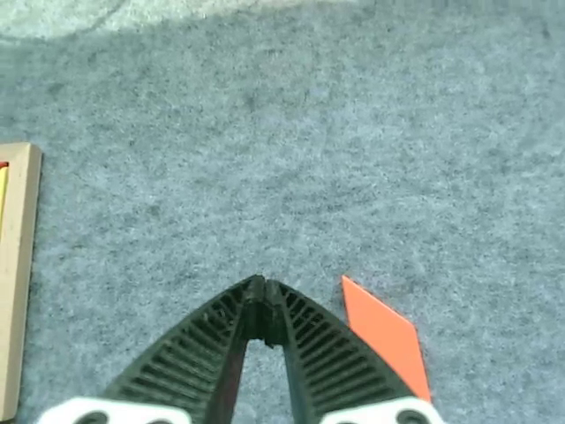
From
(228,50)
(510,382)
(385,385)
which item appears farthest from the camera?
(228,50)

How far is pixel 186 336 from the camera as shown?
0.318ft

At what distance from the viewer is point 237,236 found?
17.9 cm

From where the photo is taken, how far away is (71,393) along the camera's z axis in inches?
6.52

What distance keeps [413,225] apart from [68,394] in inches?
6.41

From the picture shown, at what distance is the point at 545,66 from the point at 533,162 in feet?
0.170

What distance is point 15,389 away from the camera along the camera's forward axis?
0.531ft

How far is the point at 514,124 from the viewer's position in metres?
0.187

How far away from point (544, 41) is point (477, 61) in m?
0.036

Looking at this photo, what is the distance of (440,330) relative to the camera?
0.539 feet

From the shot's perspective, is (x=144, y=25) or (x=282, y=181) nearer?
(x=282, y=181)

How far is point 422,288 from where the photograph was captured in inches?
6.68

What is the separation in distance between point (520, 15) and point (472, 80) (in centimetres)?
4.7

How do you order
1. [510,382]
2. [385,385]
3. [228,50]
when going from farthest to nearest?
[228,50] > [510,382] > [385,385]

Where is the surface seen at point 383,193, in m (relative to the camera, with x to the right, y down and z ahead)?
(0.041, -0.009, 0.182)

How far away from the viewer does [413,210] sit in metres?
0.179

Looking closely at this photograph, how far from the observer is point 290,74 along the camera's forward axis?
20.0 centimetres

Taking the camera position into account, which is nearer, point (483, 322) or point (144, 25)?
point (483, 322)

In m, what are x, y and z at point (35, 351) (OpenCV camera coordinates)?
(-0.110, 0.059, 0.170)

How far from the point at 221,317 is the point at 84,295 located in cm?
10.2

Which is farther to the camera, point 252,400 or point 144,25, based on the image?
point 144,25

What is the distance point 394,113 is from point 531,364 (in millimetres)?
122

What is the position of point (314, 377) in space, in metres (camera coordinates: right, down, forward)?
(0.005, 0.036, 0.087)
